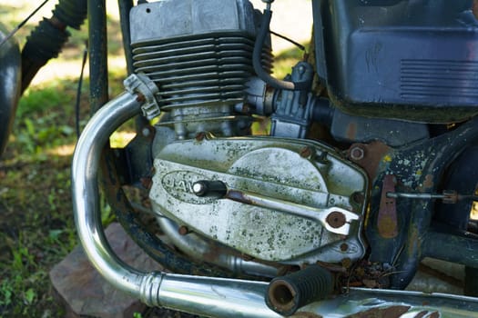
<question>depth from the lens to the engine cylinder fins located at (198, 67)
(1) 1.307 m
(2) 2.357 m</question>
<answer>(1) 1.307 m</answer>
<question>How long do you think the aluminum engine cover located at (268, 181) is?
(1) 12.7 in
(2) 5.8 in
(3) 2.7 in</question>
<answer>(1) 12.7 in</answer>
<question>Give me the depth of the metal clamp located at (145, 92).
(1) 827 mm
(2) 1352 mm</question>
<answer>(2) 1352 mm</answer>
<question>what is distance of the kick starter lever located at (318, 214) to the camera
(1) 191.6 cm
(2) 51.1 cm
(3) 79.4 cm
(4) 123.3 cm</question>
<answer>(4) 123.3 cm</answer>
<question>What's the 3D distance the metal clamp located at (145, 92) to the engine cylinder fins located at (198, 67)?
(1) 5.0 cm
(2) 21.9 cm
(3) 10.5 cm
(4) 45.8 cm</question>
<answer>(3) 10.5 cm</answer>
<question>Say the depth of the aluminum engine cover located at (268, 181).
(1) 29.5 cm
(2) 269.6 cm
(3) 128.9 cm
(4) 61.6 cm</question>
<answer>(3) 128.9 cm</answer>
